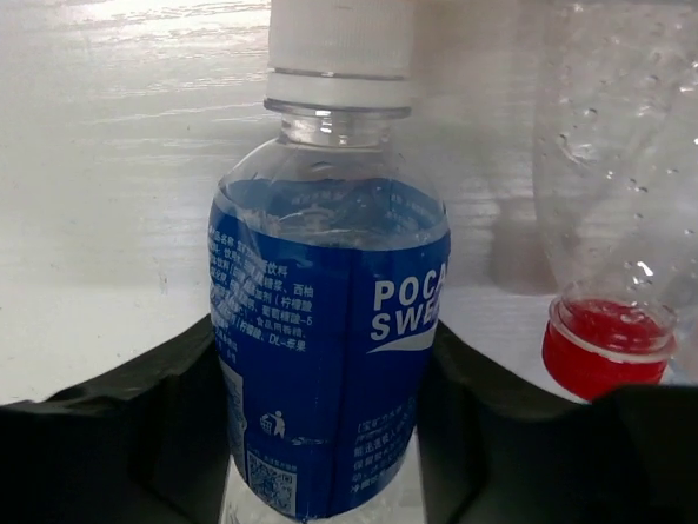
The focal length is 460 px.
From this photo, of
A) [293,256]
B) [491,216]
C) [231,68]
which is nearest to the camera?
[293,256]

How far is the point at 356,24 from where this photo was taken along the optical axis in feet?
0.291

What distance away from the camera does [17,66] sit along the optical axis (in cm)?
12.7

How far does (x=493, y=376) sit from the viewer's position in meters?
0.087

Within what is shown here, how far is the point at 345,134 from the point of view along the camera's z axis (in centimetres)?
9.8

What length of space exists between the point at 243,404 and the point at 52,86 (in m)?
0.105

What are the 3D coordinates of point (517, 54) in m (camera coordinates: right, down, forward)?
(0.046, -0.057, 0.125)

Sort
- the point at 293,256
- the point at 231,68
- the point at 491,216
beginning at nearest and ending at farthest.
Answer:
the point at 293,256, the point at 231,68, the point at 491,216

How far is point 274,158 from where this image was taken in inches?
3.91

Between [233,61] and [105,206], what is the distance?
63mm

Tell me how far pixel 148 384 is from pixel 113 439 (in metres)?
0.017

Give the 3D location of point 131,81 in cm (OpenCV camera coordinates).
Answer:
(-6.1, -5.1, 12.9)

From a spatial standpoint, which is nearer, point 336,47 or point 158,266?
point 336,47

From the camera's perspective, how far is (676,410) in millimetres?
33

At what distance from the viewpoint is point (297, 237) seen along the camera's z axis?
0.087 m

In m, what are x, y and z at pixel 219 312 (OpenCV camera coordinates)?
(-0.029, 0.011, 0.102)

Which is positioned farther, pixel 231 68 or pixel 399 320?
pixel 231 68

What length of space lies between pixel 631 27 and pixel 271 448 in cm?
14.1

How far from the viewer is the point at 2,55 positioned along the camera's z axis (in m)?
0.125

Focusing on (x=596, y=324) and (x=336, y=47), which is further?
(x=596, y=324)

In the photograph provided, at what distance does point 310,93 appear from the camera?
3.68 inches

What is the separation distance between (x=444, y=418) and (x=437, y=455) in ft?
0.040

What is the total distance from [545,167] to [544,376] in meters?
0.085
